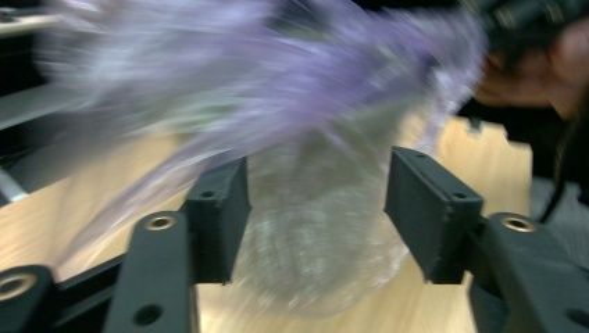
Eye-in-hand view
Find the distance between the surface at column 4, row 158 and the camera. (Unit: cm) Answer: That's 167.5 centimetres.
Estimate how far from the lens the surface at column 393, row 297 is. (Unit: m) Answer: Looks like 0.283 metres.
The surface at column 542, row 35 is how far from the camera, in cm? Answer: That's 15.9 centimetres.
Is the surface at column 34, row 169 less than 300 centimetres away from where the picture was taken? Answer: Yes.
